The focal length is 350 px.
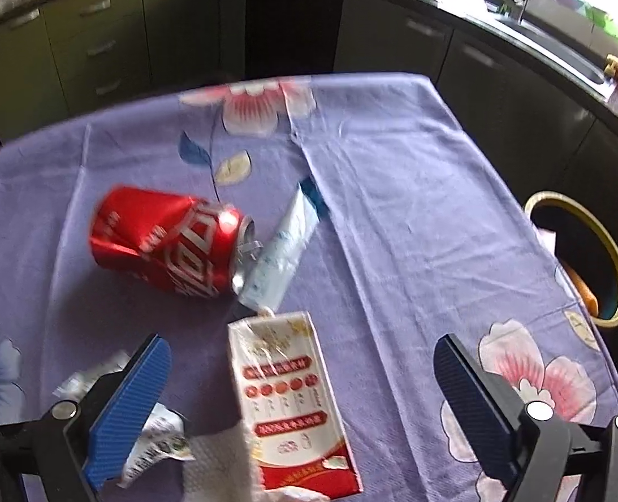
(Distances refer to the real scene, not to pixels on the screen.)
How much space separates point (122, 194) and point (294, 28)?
1.20 m

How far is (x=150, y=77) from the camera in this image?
147.6 centimetres

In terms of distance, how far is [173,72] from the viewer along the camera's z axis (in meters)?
1.54

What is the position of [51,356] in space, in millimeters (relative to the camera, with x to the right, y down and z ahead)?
(-189, 79, 196)

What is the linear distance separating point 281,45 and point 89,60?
0.90m

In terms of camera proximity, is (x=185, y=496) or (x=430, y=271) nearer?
(x=185, y=496)

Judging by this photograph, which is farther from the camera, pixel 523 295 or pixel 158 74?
pixel 158 74

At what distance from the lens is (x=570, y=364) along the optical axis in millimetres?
236

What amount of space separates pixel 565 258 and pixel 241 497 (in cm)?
60.0

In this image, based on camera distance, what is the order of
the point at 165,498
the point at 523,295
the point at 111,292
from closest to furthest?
the point at 165,498
the point at 111,292
the point at 523,295

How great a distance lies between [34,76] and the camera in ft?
3.43

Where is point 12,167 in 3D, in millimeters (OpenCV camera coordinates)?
(-335, -94, 278)

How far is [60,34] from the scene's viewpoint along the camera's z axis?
1.00 m

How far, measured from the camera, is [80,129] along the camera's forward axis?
312 millimetres

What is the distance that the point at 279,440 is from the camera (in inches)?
6.41

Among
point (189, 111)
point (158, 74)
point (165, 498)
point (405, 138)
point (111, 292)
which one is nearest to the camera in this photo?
point (165, 498)

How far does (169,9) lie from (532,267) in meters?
1.75

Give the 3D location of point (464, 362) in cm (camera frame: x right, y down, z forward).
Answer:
(4.6, 3.3, 9.2)

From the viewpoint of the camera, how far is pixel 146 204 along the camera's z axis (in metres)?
0.22

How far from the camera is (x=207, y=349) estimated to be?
22.2cm

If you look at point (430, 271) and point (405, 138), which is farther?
point (405, 138)

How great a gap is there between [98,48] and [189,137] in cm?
143.1

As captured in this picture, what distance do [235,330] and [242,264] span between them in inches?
1.87
